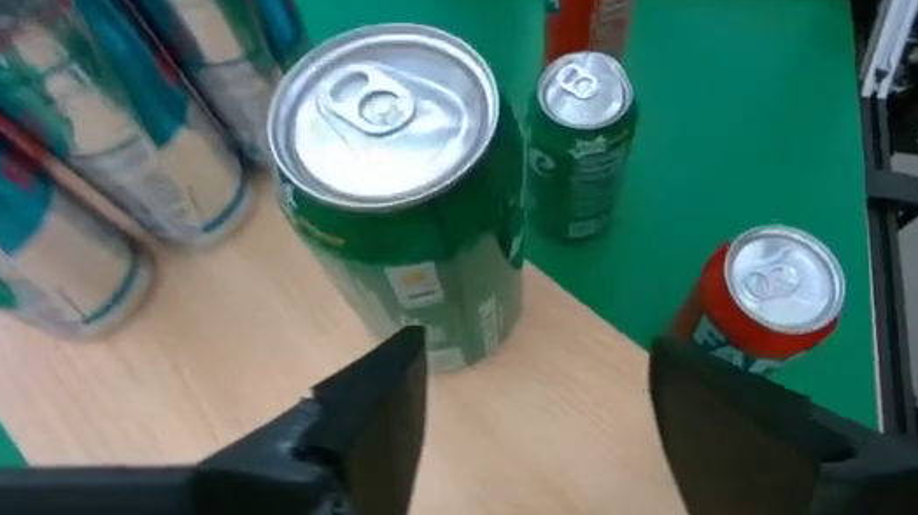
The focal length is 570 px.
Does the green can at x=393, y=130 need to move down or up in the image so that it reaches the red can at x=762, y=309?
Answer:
Down.
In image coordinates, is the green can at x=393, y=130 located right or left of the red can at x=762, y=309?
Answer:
Left.
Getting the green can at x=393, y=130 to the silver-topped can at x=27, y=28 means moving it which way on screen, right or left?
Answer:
Left.
